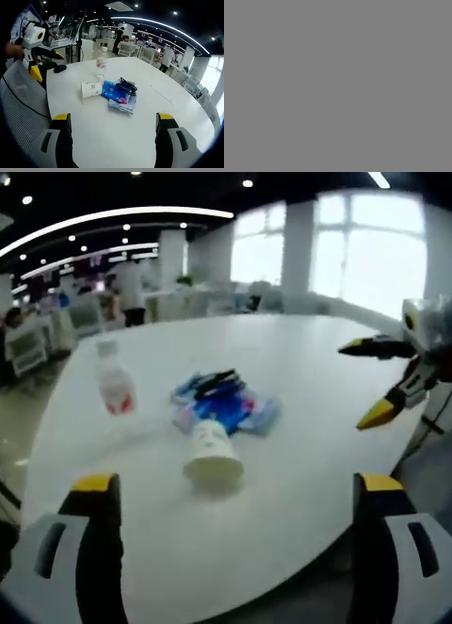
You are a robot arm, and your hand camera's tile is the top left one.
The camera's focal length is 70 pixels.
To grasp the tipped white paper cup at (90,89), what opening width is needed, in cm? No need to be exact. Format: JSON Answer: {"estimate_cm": 5}
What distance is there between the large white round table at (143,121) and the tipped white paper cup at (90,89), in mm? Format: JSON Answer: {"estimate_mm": 248}
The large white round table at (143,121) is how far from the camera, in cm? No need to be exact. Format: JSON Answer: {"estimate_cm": 25}
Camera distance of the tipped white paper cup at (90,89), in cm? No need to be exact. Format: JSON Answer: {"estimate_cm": 27}
